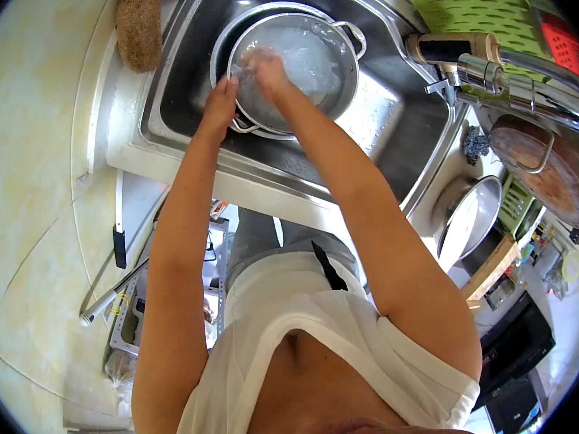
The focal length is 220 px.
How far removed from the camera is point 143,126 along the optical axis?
0.306 metres

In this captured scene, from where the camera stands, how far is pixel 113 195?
15.28 inches

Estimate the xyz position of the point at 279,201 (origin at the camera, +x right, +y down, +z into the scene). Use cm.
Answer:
(-1.9, -3.1, 42.5)

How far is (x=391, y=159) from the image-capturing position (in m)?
0.591

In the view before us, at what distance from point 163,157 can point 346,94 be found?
15.22 inches

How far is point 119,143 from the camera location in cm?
29.9

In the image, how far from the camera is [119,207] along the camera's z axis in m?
0.419

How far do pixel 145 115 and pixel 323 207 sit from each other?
1.259 ft

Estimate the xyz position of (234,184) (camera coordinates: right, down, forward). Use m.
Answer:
(-0.099, -0.059, 0.391)

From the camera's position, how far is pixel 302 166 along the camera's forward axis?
470mm

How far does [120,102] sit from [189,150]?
16.9 cm

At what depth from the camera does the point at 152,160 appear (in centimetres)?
33.5

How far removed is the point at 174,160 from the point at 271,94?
208 millimetres

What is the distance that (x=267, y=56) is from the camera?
0.331 m

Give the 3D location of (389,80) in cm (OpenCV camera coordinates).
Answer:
(26.8, -35.4, 46.2)

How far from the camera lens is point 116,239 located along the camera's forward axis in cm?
46.4

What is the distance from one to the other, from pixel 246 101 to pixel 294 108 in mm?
140

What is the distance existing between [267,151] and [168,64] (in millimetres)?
295
